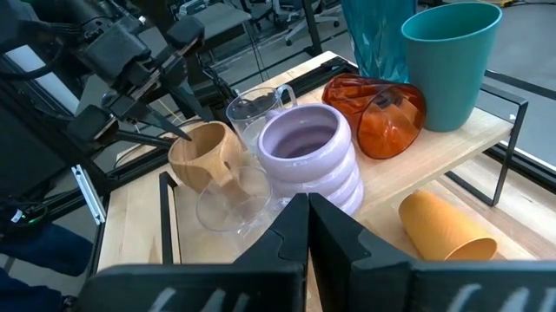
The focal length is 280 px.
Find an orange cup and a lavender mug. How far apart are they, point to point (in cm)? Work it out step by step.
Orange cup: pixel (448, 238), depth ≈ 32.6 cm
Lavender mug: pixel (304, 146), depth ≈ 29.9 cm
Offset across the image ≈ 20.1 cm
Depth offset = 32.6 - 29.9 = 2.7 cm
Distance = √(offset across the image² + depth offset²) = √(20.1² + 2.7²) = 20.3 cm
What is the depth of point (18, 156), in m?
2.492
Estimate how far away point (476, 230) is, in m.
0.314
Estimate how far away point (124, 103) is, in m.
0.297
